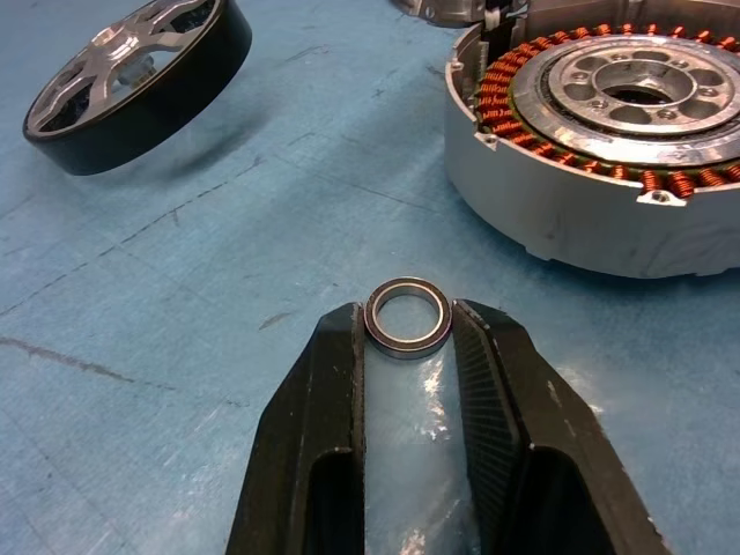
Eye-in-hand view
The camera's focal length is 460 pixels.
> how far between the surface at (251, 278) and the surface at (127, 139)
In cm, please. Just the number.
5.9
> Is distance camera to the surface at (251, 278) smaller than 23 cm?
yes
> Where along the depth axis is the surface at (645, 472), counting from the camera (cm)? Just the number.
8.3
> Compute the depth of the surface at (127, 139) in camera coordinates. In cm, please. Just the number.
13.3
